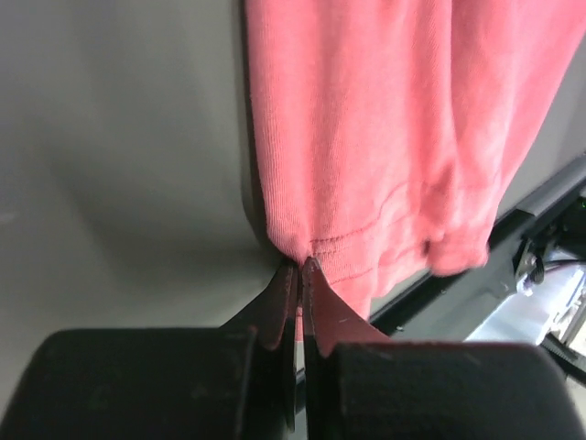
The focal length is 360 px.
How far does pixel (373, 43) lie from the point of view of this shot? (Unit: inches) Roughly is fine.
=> About 5 in.
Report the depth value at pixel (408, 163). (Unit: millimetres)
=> Roughly 169 mm.
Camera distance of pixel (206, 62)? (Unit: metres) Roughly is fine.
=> The depth is 0.09 m.
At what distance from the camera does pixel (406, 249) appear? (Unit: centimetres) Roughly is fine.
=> 20 cm, roughly.
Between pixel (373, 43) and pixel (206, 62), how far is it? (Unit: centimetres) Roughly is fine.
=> Approximately 6 cm.
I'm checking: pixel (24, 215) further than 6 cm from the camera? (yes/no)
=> yes
